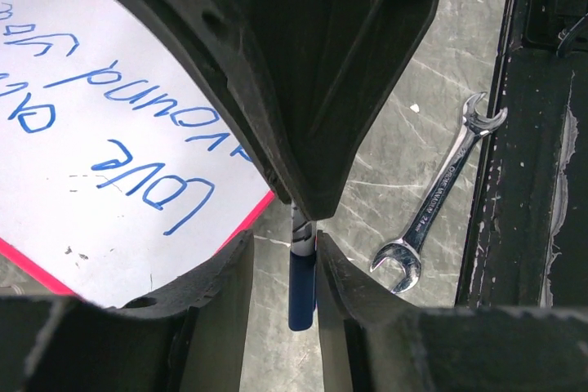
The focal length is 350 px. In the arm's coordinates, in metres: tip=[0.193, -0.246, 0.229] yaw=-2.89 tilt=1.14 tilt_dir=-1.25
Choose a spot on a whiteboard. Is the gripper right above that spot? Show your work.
Whiteboard: at (111, 185)
Going straight down, the gripper lands at: (326, 266)
Offset right in the picture ≈ -0.138 m
Offset up in the picture ≈ 0.048 m
Picture right, in the arm's axes = (cos(yaw), sin(yaw)) = (cos(-2.89), sin(-2.89)) = (-0.969, -0.249)
Picture up, in the arm's axes = (-sin(yaw), cos(yaw)) = (0.249, -0.969)
Move = offset right × picture right + offset up × picture up = -0.138 × (-0.969, -0.249) + 0.048 × (0.249, -0.969) = (0.146, -0.012) m
Goal = tip + move = (0.193, -0.246) + (0.146, -0.012) = (0.339, -0.258) m
Length of the move = √(0.146² + (-0.012)²) = 0.146 m
Lined up (within 0.02 m)? 0.146 ≥ 0.02, so no
